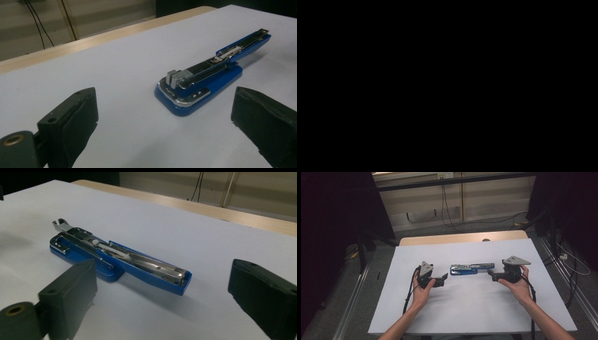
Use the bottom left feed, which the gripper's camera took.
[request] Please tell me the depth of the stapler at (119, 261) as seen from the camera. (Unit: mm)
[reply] 171
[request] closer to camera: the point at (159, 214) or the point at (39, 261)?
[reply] point at (39, 261)
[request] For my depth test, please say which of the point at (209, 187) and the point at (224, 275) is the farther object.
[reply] point at (209, 187)
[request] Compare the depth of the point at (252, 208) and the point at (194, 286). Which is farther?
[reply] point at (252, 208)
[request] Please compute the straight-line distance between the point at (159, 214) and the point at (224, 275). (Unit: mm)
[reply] 177
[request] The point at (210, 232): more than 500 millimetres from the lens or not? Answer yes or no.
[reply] no
